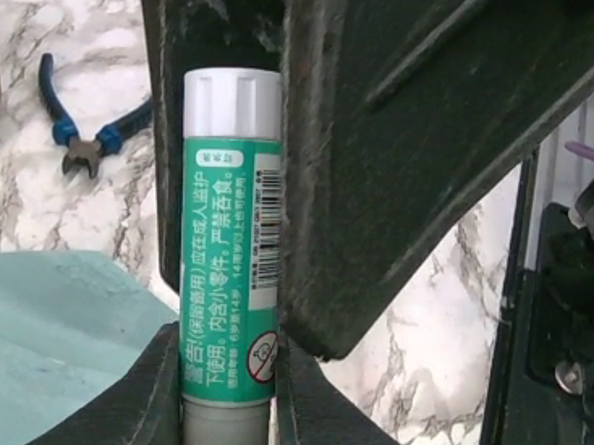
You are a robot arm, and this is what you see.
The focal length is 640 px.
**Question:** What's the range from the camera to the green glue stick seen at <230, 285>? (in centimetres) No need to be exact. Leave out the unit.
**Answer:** 11

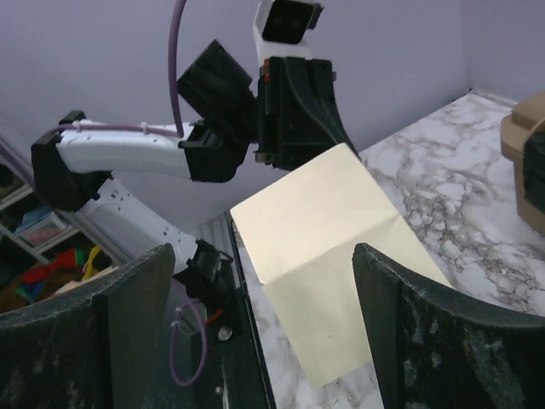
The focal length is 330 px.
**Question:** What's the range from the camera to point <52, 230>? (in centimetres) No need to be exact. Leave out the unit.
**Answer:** 235

